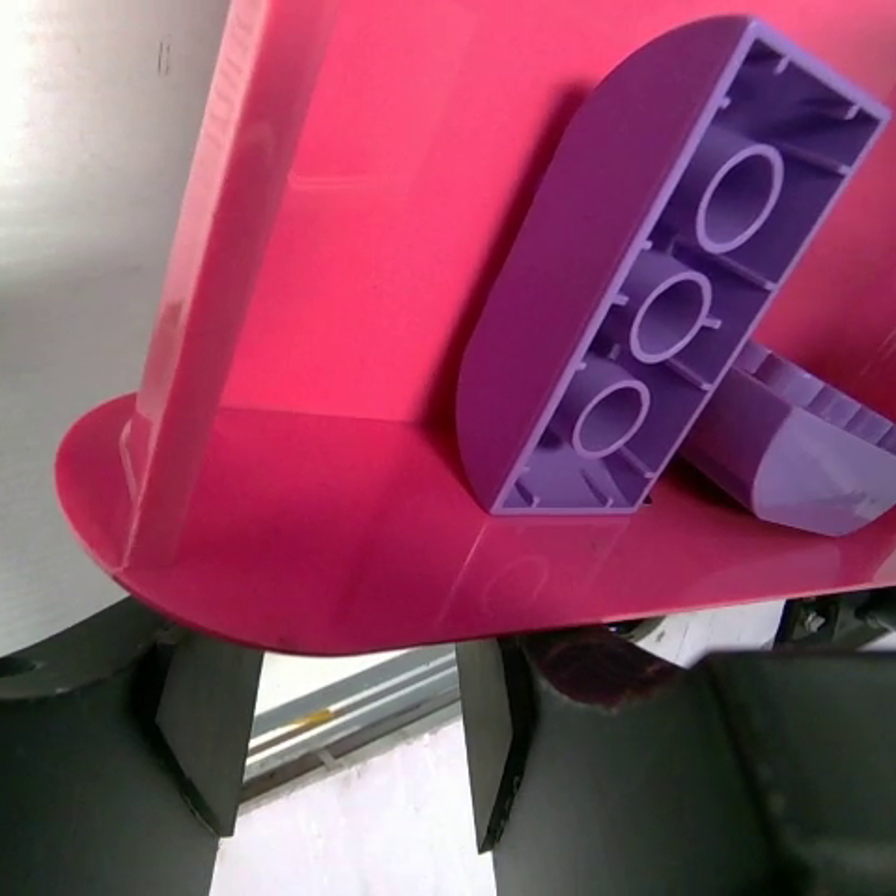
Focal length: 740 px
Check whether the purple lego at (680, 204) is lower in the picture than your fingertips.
no

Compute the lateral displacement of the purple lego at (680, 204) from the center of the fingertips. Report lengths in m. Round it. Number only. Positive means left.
-0.04

